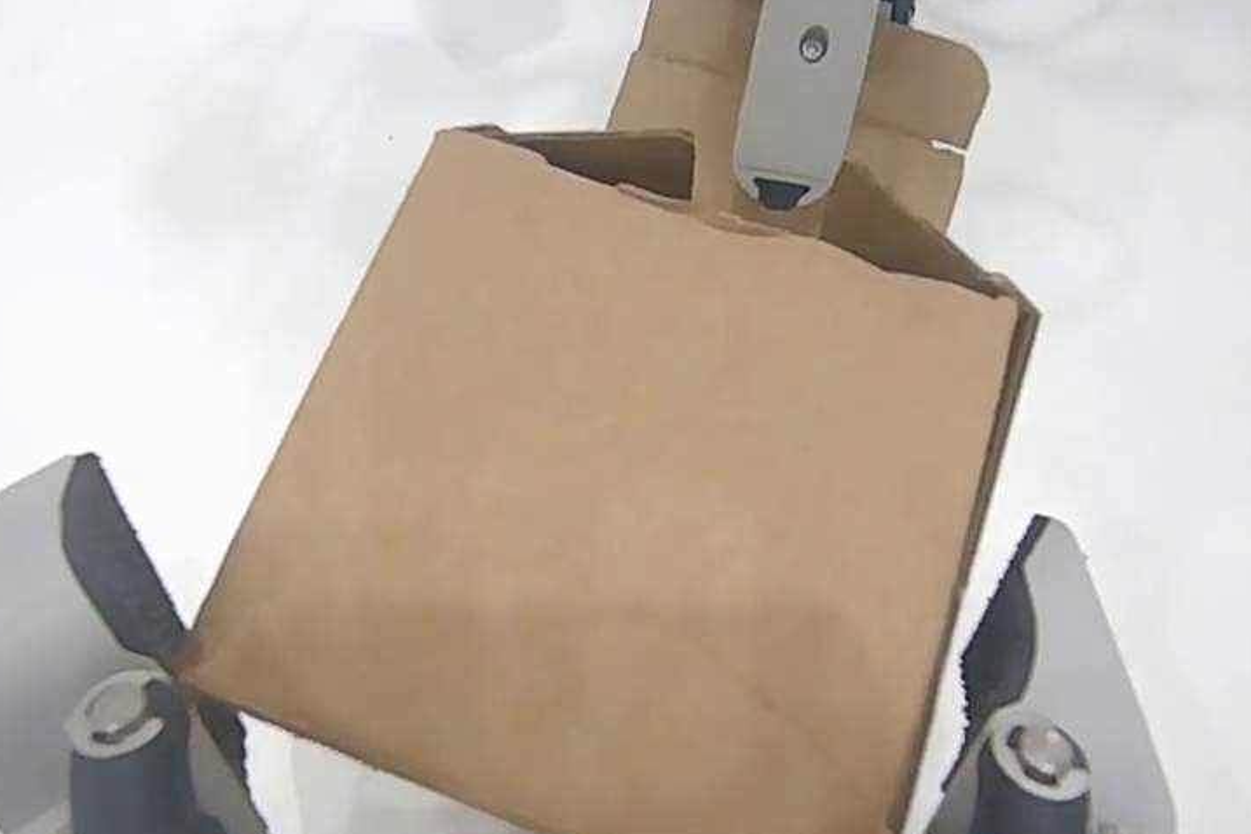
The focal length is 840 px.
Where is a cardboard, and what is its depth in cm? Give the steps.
Pixel: (611, 529)
Endpoints: (328, 350), (955, 605)
Apparent size = √((955 − 328)² + (605 − 350)²) = 677 px
Real size ≈ 8.4 cm
Distance = focal length × real size / apparent size = 840 × 8.4 / 677 = 10.4 cm
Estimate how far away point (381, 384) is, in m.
0.106
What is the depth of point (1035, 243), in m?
0.212
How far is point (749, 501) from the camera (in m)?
0.100
